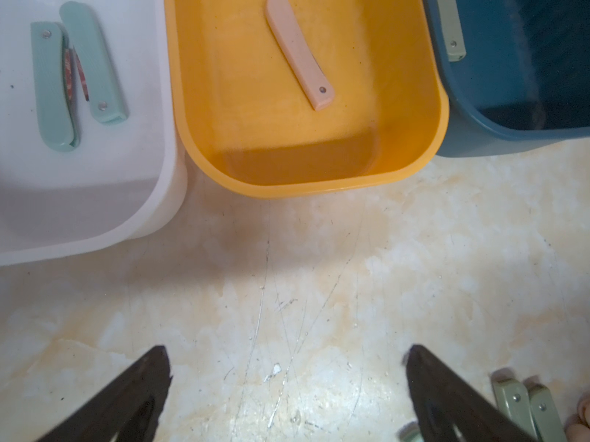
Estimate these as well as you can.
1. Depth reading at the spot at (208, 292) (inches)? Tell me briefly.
Roughly 7.3 inches from the viewpoint.
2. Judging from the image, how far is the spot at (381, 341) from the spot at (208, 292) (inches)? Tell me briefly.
Roughly 5.5 inches in a straight line.
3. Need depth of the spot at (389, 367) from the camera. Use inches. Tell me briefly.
It's 7.8 inches away.
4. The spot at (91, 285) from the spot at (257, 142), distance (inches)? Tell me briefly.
That's roughly 6.3 inches.
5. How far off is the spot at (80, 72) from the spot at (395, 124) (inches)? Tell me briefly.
I'd say 9.9 inches.
